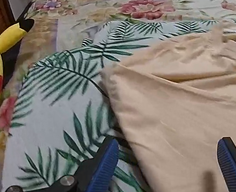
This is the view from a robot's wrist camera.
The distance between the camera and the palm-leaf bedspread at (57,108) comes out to 191 mm.
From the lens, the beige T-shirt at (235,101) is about 156 mm away.
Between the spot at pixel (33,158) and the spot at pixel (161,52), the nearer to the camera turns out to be the spot at pixel (33,158).
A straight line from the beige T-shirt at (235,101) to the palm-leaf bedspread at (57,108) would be 168 mm long.
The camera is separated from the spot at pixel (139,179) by 135 mm.
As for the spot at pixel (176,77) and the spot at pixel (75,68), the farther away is the spot at pixel (75,68).
